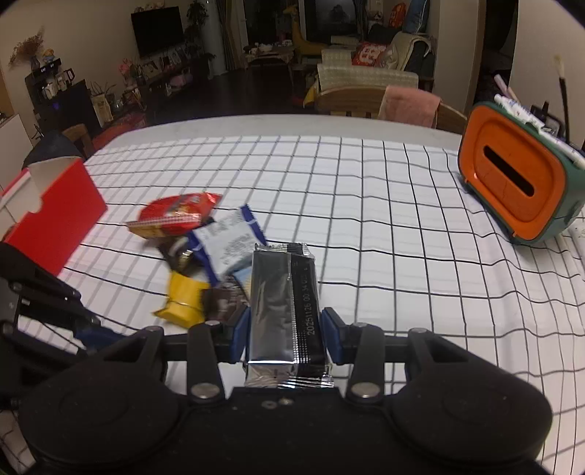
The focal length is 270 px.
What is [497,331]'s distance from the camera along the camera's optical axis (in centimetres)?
20.3

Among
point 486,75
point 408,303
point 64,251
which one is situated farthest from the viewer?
point 486,75

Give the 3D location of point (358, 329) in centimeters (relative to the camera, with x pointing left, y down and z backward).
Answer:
(-2.8, 3.0, -9.9)

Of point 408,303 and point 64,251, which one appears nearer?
point 408,303

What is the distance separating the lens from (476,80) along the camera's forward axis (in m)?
1.320

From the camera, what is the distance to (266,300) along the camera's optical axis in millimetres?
149

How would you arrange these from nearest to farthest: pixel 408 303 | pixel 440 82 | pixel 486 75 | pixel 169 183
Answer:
pixel 408 303 → pixel 169 183 → pixel 440 82 → pixel 486 75

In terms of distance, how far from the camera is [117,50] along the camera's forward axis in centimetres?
202.8

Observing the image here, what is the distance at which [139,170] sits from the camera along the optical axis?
0.459 meters

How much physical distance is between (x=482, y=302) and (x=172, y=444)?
296 mm

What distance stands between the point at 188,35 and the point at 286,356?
187.48 inches

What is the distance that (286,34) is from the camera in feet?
11.081

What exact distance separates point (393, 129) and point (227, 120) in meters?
0.362

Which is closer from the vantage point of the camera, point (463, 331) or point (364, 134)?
point (463, 331)

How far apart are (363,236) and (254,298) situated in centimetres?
18.9

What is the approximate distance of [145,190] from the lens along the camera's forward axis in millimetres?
407

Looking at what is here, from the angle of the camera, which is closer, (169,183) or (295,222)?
(295,222)

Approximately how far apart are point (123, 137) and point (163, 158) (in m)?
0.280

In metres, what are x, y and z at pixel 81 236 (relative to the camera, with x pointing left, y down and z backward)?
(0.321, -0.021, -0.339)

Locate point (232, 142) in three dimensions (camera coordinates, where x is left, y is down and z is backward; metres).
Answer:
(0.101, -0.204, -0.481)

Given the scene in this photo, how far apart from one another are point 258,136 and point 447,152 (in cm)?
35.4

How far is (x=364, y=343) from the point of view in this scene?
83 mm

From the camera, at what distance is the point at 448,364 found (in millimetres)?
60
